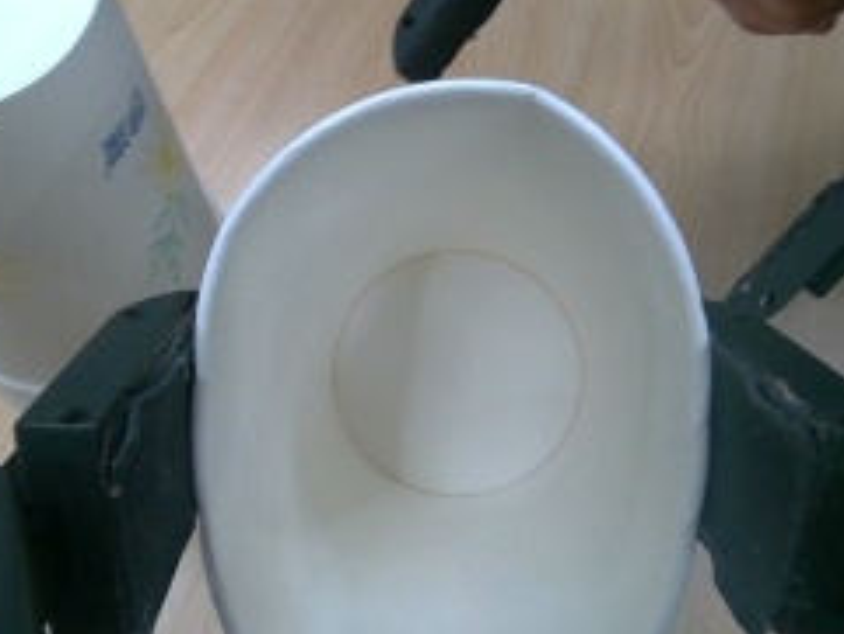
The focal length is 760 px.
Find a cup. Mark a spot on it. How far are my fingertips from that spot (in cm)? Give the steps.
Where the fingertips would meet: at (449, 371), depth ≈ 11.2 cm
Cup: at (453, 446), depth ≈ 11.5 cm
Ahead = object depth - fingertip depth = 11.5 - 11.2 = 0.3 cm
Right of the fingertips ≈ 0.1 cm
Down from the fingertips ≈ 1.1 cm
Distance = √(ahead² + right² + down²) = √(0.3² + 0.1² + 1.1²) = 1.1 cm
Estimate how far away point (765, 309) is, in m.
0.160
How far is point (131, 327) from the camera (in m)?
0.092
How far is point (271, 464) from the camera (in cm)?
10.1
